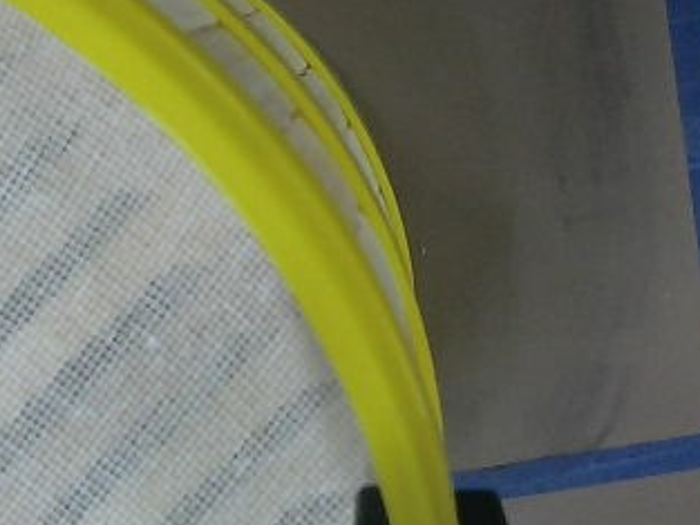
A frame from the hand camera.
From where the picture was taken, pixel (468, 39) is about 0.247 metres away.
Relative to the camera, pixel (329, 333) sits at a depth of 0.121 metres.
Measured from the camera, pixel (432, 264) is 0.264 metres away.
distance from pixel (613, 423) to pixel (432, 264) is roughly 0.064 metres
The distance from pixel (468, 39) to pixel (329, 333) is 0.144 metres.
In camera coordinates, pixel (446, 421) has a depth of 0.277 metres.
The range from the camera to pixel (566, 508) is 0.283 metres.
